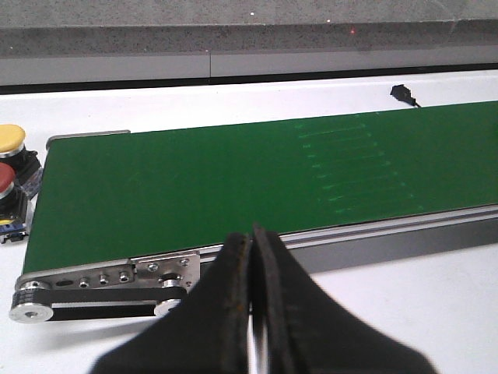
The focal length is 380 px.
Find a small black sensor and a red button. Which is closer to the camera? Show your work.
Small black sensor: pixel (404, 93), depth ≈ 60.1 cm
Red button: pixel (5, 186), depth ≈ 33.4 cm
Depths: 33.4 < 60.1
Closer: red button
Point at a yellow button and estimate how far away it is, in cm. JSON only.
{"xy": [12, 139], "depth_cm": 37.2}
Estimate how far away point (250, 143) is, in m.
0.400
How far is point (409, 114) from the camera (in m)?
0.455
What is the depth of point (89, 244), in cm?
30.0
